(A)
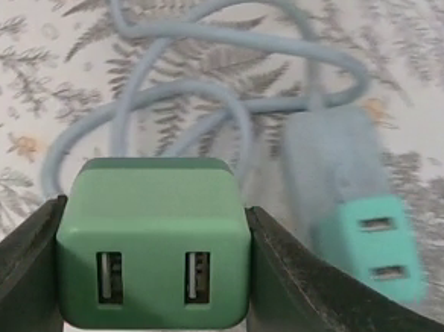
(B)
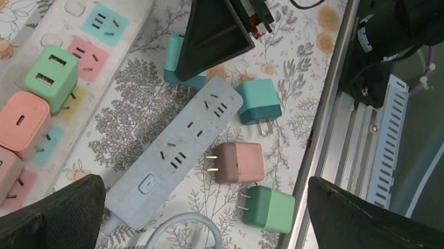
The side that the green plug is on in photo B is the left.
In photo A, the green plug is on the left.
